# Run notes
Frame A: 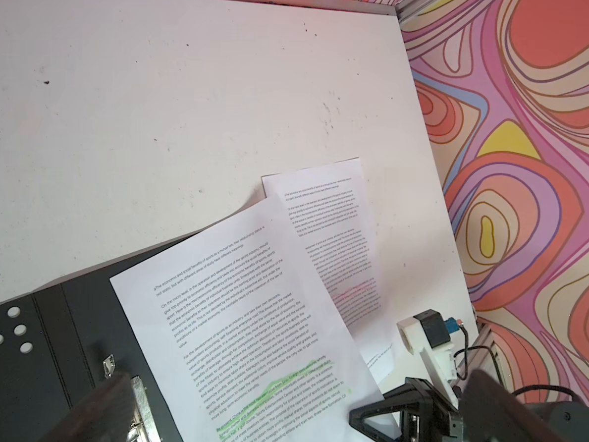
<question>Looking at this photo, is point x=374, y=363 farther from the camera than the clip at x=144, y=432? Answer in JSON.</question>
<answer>{"result": true}</answer>
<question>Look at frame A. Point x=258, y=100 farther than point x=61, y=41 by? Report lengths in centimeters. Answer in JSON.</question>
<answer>{"result_cm": 14.2}</answer>
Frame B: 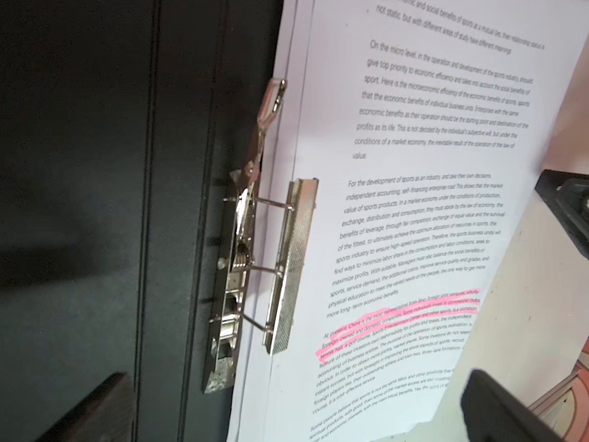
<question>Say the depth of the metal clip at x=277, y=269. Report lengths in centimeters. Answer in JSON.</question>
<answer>{"result_cm": 12.9}</answer>
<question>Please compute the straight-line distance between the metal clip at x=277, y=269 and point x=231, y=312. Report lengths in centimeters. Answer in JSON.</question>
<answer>{"result_cm": 3.3}</answer>
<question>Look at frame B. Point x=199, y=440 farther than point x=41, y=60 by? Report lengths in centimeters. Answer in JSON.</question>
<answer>{"result_cm": 8.2}</answer>
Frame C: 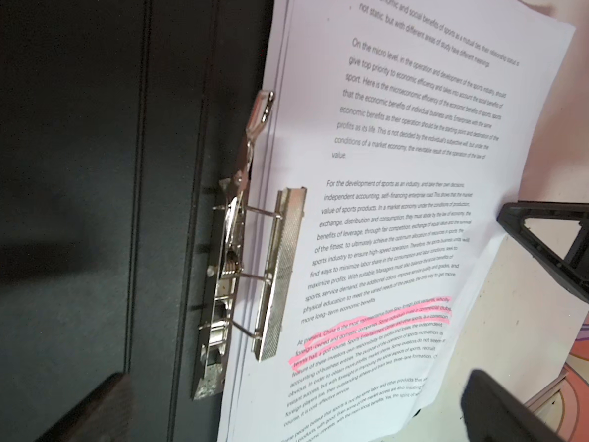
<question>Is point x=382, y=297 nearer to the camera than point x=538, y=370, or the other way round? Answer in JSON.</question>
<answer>{"result": "point x=382, y=297"}</answer>
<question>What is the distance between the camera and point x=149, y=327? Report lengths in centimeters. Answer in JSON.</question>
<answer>{"result_cm": 13.5}</answer>
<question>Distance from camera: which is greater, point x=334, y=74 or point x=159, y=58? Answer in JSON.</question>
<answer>{"result": "point x=334, y=74"}</answer>
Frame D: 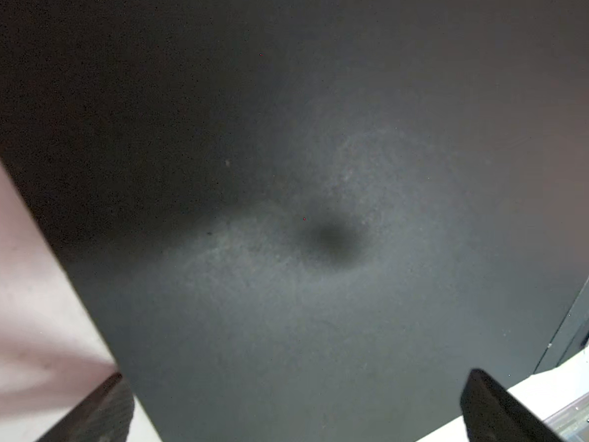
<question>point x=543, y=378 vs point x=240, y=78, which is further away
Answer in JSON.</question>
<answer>{"result": "point x=543, y=378"}</answer>
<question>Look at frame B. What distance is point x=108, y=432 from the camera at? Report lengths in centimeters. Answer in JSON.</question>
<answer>{"result_cm": 8.5}</answer>
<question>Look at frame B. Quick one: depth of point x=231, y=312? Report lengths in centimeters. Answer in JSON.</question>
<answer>{"result_cm": 14.5}</answer>
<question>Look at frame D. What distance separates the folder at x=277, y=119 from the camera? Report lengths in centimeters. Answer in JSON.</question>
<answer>{"result_cm": 7.2}</answer>
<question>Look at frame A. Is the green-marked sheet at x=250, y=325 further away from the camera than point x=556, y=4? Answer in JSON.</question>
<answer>{"result": false}</answer>
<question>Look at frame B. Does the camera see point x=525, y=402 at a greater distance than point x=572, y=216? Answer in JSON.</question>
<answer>{"result": true}</answer>
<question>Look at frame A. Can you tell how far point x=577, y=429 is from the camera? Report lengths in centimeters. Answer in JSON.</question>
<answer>{"result_cm": 29.5}</answer>
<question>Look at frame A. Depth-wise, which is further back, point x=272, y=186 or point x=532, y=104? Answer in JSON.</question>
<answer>{"result": "point x=532, y=104"}</answer>
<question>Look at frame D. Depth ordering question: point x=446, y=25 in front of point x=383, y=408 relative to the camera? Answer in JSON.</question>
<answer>{"result": true}</answer>
